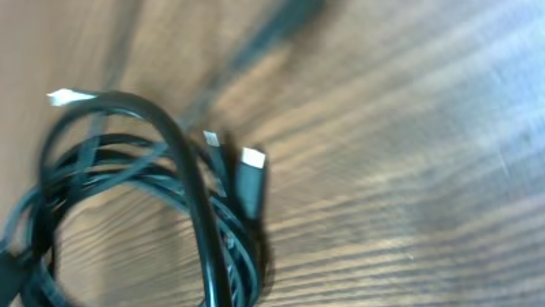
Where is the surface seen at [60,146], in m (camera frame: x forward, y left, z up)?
(0.343, 0.171, 0.006)

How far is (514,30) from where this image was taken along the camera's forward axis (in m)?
0.12

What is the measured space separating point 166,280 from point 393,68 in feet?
0.61

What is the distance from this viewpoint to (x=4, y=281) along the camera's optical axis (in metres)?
0.18

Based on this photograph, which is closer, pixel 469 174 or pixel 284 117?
pixel 469 174

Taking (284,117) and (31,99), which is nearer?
(284,117)

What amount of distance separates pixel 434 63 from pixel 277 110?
0.212 feet

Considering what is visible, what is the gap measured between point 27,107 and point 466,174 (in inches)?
14.90

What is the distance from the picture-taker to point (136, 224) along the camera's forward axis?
0.28 metres

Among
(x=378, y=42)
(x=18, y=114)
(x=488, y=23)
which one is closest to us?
(x=488, y=23)

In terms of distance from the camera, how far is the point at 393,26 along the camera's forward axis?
5.66 inches

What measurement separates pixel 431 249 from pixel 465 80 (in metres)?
0.05

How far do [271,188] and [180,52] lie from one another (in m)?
0.09

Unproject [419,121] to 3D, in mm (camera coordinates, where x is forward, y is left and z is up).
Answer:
(142, -45, 10)

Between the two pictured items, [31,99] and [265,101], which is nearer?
[265,101]

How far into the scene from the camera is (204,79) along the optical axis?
0.21 metres

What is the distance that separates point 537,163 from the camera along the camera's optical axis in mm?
122

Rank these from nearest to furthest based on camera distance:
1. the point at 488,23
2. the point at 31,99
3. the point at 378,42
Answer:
the point at 488,23 < the point at 378,42 < the point at 31,99

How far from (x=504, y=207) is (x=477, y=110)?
2.8 cm

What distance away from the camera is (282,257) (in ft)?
0.62

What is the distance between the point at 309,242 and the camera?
0.18 metres

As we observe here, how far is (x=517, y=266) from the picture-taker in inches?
5.05

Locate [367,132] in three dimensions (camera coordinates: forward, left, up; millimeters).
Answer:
(155, -32, 7)
